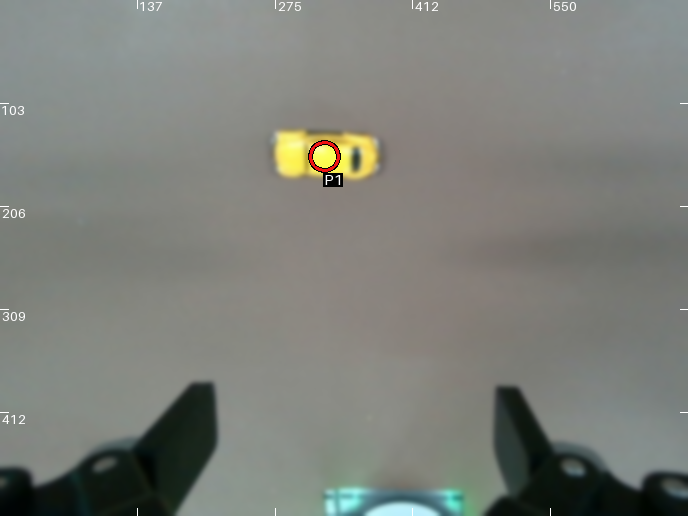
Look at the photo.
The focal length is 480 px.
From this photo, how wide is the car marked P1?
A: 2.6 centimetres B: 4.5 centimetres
B
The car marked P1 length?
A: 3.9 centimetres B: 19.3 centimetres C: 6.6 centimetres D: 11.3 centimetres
D
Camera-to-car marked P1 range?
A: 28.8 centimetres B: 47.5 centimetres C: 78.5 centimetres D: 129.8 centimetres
B
